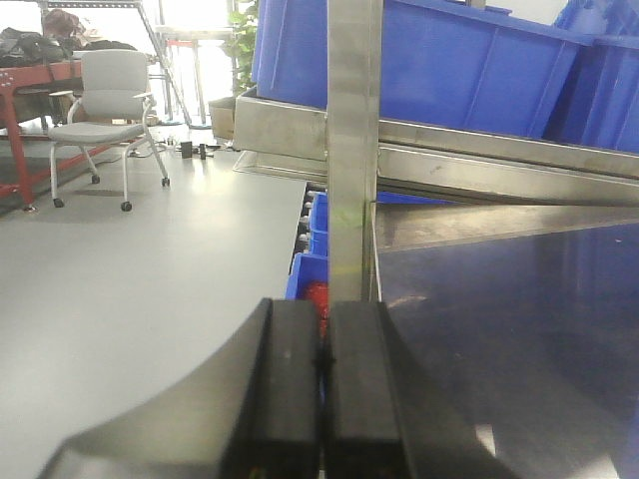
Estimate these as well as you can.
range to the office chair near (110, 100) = 280.9 cm.
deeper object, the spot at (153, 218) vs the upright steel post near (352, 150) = The spot at (153, 218).
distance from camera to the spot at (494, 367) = 32.9 cm.
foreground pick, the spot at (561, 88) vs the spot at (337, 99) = The spot at (337, 99).
